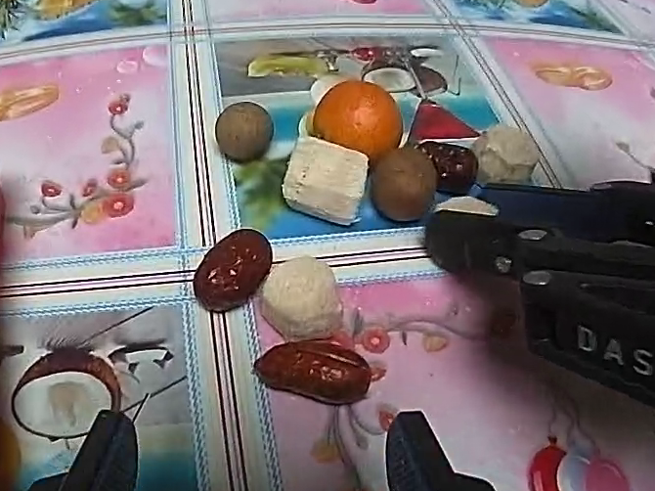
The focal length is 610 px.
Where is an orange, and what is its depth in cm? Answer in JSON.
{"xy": [357, 115], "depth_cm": 20.9}
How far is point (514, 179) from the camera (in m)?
0.218
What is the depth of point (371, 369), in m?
0.178
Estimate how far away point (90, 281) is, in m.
0.195
